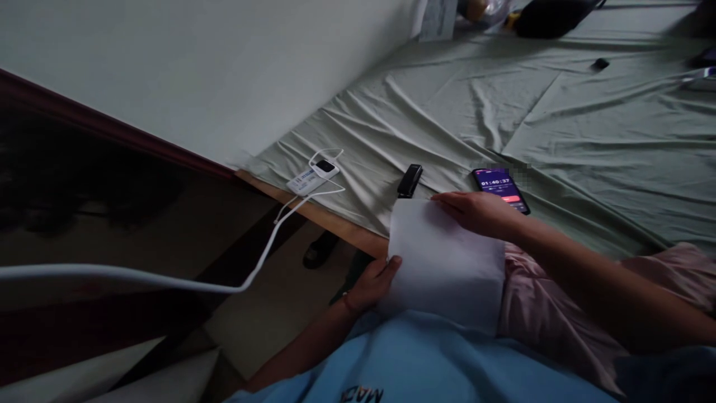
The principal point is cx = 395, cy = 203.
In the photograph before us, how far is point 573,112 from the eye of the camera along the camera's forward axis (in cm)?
47.1

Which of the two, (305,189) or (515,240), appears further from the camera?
(305,189)

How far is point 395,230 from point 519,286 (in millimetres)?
255

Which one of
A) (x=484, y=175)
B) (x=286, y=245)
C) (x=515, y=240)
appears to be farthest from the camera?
(x=286, y=245)

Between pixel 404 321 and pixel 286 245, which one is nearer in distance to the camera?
pixel 404 321

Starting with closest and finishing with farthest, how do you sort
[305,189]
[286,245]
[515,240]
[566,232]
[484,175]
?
[515,240] → [566,232] → [484,175] → [305,189] → [286,245]

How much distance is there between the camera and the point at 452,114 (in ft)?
1.810

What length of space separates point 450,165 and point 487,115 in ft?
0.833

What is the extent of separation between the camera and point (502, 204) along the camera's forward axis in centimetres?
24.3

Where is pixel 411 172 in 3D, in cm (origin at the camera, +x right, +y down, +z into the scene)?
(3.9, -10.2, 42.7)

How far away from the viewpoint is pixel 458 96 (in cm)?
58.1

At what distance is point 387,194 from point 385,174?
0.080 m

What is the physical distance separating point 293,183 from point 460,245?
476mm

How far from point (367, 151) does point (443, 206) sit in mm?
366

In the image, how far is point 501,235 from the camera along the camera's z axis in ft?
0.756

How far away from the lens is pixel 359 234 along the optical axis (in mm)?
416

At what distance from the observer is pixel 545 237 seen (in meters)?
0.210

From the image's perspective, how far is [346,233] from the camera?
0.423 meters

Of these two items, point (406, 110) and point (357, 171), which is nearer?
point (357, 171)

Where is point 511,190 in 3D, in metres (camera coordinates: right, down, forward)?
(0.269, -0.041, 0.403)

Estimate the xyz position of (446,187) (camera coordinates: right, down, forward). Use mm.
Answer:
(128, -56, 438)

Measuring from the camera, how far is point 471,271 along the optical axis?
1.026 ft

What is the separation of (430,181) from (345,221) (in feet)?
0.833
